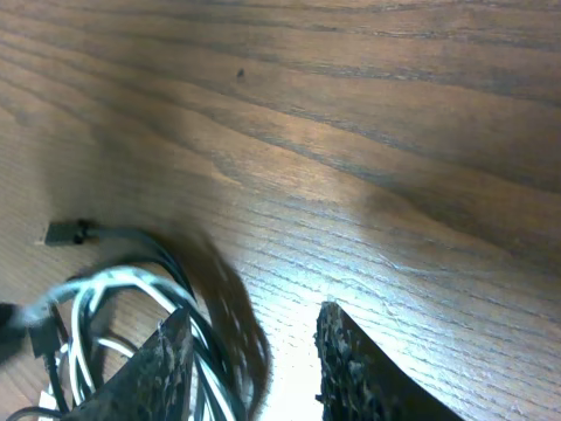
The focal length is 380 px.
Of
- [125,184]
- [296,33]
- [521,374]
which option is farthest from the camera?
[125,184]

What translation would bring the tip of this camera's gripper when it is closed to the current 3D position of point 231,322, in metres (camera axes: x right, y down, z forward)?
(-0.013, 0.015, 0.074)

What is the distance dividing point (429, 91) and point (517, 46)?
0.027 meters

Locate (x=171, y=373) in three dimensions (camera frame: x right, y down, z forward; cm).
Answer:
(-2.5, 3.7, 8.3)

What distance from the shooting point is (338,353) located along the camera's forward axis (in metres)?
0.079

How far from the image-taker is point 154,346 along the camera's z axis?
0.079m

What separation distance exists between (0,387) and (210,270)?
8.11 inches

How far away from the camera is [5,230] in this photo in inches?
9.73

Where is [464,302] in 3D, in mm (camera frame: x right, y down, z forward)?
(60, 30, 131)

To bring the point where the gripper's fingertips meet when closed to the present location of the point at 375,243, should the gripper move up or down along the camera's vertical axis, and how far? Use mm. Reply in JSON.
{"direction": "up", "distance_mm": 22}

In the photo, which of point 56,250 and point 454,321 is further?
point 56,250

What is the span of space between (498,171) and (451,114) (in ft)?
0.079

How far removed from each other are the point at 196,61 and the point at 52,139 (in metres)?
0.117

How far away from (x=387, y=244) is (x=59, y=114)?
8.14 inches

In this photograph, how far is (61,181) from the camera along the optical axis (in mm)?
221

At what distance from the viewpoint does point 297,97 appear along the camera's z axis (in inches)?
6.15

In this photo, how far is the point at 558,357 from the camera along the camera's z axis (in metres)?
0.121

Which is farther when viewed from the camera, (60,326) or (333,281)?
(60,326)

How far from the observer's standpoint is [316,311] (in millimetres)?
152

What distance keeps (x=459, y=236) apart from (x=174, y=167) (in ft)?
0.415

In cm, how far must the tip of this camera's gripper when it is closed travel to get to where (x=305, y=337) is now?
6.4

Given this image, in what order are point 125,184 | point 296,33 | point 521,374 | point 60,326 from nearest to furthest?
point 521,374
point 296,33
point 125,184
point 60,326

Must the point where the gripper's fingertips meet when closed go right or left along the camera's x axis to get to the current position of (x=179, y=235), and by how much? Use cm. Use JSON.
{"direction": "left", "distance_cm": 4.0}

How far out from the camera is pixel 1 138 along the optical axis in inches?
9.86

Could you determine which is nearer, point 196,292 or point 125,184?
point 196,292

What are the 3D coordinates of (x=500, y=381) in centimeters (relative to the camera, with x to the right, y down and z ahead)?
(6.9, 5.4, 12.6)

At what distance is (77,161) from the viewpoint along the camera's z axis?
21.5cm
